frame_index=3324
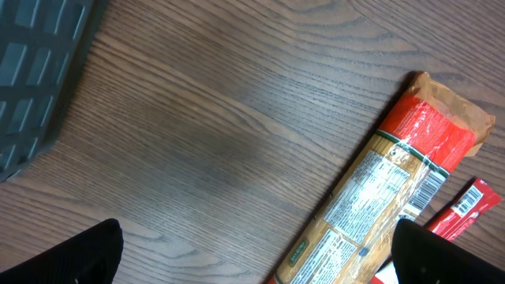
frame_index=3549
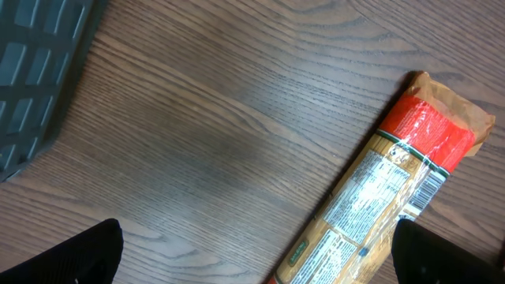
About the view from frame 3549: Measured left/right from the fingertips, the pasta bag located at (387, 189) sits 12 centimetres right.
